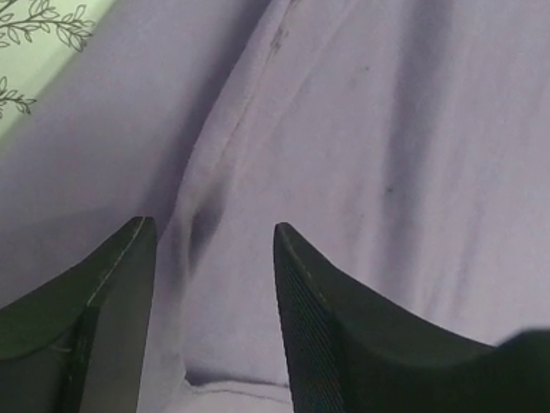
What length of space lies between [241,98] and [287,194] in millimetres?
43

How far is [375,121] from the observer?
20.2cm

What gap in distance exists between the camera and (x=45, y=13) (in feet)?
0.441

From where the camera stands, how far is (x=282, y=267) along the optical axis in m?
0.128

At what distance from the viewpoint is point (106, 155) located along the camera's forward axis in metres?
0.148

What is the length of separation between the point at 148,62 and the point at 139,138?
0.021 meters

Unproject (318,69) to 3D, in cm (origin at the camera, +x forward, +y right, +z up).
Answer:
(18.1, 1.4, 4.4)

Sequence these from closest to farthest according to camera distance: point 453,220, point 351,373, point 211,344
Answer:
point 351,373, point 211,344, point 453,220

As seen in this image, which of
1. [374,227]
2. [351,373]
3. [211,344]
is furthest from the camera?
[374,227]

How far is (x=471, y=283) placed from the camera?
26.4cm

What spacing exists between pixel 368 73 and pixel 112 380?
13.7 cm

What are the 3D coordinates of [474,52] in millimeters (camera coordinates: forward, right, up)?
(217, 75, 59)

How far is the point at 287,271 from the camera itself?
118 millimetres

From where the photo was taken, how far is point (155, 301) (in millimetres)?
170

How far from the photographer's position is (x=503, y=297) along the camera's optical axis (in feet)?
0.916

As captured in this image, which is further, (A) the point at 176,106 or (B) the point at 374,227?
(B) the point at 374,227

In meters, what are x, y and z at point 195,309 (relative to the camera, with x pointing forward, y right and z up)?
(0.183, -0.026, -0.033)

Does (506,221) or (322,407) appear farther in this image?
(506,221)

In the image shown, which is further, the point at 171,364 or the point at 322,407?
the point at 171,364

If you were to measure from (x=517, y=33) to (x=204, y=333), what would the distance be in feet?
0.549

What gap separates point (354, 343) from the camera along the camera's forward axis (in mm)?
73

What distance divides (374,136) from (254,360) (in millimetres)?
91

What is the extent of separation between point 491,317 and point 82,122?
21.8 centimetres
